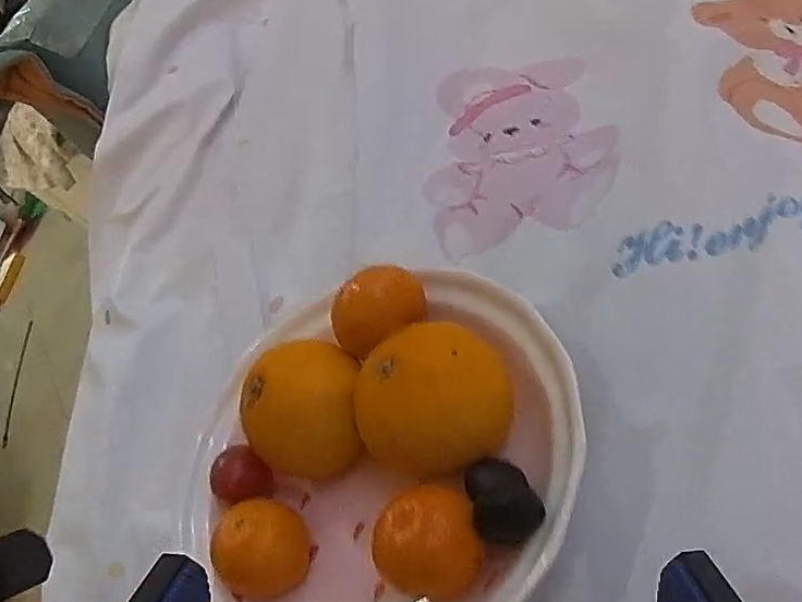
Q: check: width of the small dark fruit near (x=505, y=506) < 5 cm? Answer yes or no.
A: yes
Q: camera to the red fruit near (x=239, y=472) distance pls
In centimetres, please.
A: 29.9 cm
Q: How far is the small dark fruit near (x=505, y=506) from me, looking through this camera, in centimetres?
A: 22.9 cm
